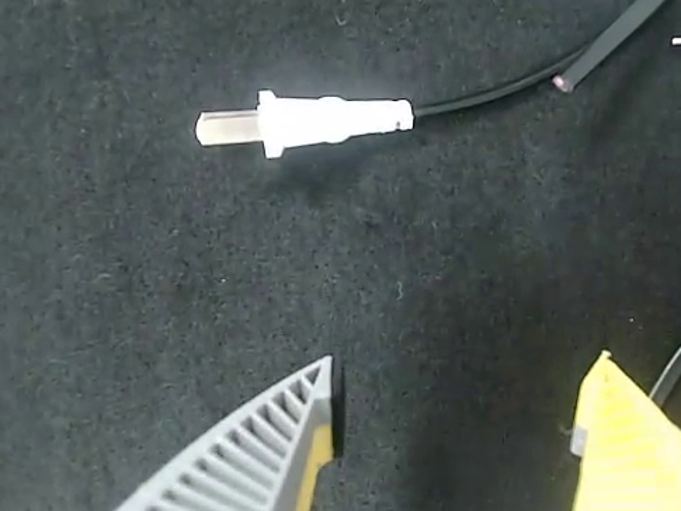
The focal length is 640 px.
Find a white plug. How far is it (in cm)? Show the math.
Position in the image: (284, 124)
Edge pixels: (199, 119), (386, 132)
Size in pixels = sqrt((386 - 199)^2 + (132 - 119)^2) = 187 px
Physical size ≈ 4.7 cm
Distance from the camera = focal length * physical size / size in pixels = 640 * 4.7 / 187 = 16.1 cm
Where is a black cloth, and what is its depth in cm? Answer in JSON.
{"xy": [135, 275], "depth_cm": 16.9}
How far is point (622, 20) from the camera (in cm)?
16.6
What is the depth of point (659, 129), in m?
0.166
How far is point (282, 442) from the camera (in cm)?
10.1
